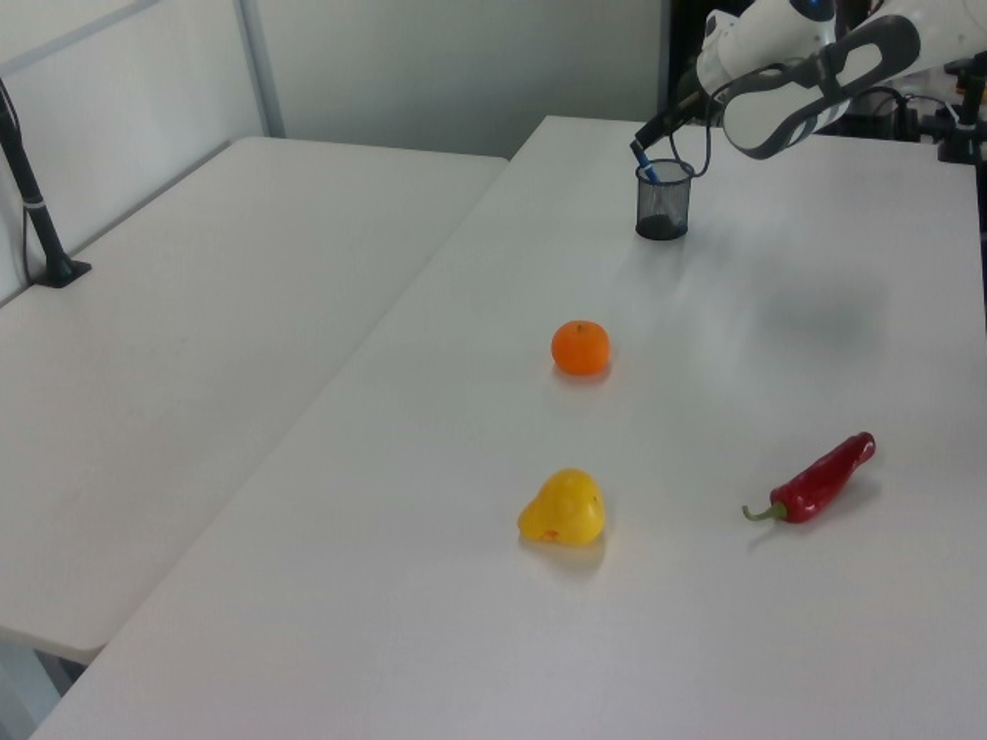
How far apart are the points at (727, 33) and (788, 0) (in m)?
0.111
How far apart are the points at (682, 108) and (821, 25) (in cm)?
23.5
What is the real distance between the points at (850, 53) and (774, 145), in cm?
14.2
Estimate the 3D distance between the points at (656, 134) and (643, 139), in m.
0.026
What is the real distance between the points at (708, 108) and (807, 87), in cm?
24.2
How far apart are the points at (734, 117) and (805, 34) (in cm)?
13.0
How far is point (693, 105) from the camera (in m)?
1.298
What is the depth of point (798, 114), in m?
1.085
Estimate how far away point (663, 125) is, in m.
1.313
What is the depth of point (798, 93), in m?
1.072
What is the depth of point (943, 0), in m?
0.954
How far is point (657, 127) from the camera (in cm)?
132.2
